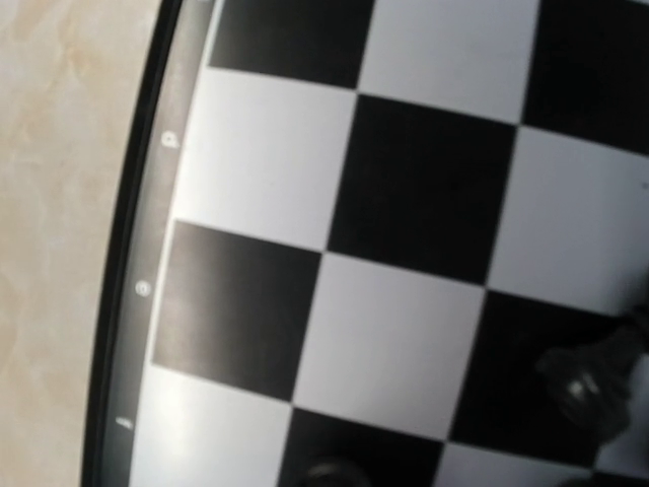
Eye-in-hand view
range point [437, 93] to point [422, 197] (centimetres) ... 2.0
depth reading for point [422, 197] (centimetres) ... 9.7
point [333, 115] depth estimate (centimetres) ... 9.9
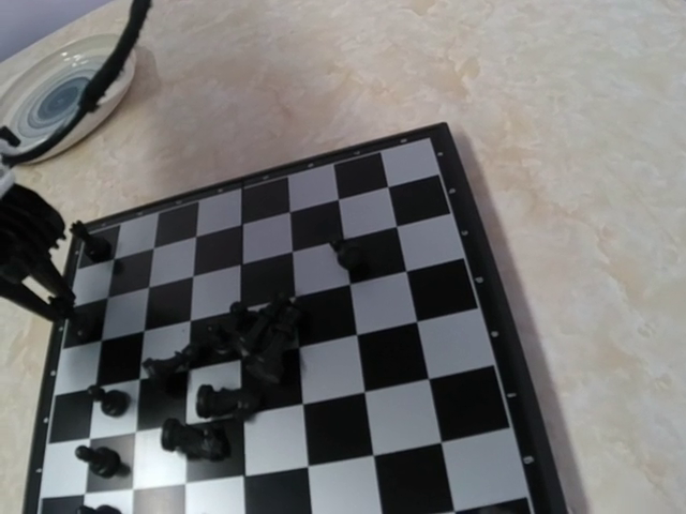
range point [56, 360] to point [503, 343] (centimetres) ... 26.9
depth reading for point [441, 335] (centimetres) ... 26.7
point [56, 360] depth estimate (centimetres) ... 32.3
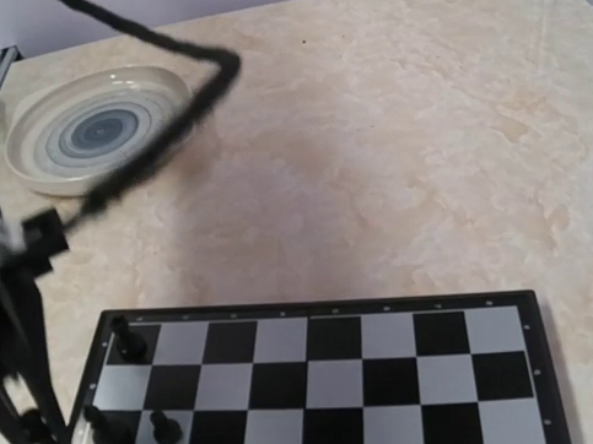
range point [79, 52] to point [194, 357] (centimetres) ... 51.5
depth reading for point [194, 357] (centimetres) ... 37.5
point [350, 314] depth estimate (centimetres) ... 38.3
